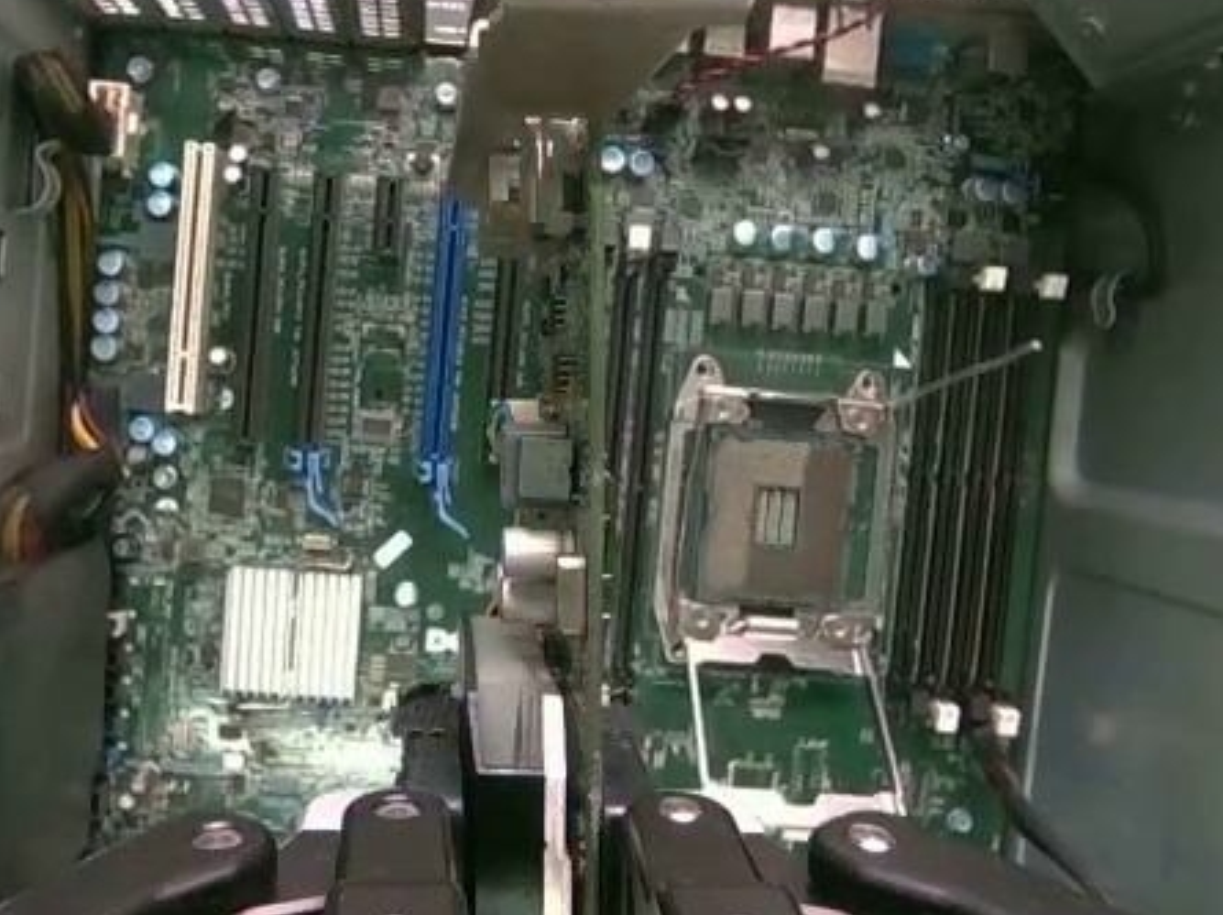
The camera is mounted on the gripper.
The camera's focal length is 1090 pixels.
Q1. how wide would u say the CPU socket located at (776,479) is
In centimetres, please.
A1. The CPU socket located at (776,479): about 7.6 cm.

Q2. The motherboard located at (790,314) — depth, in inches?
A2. The depth is 13.9 in.

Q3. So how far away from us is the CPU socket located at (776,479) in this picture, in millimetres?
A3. I'd estimate 358 mm.

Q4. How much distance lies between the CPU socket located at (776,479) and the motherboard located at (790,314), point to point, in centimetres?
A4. Close to 5.5 cm.

